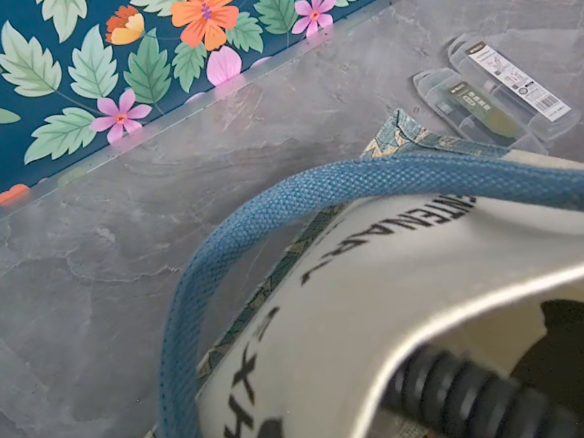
(1) From the camera, how far is the point at (167, 6) in cm? Answer in JSON.
Solution: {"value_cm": 44.7}
(2) What's the length of the vector from the point at (469, 31) to the point at (281, 79) in cm? Answer in JSON.
Solution: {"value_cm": 21.7}
(3) Tell me the distance between the camera and the point at (575, 142). In cm, please. Answer in JSON.
Solution: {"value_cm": 42.7}
(4) How far does the camera sit from the point at (370, 51) in cm? Answer in JSON.
Solution: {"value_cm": 52.4}
(5) Where along the depth axis is the point at (581, 152), counting from the camera in cm? Answer in JSON.
Solution: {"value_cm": 42.1}
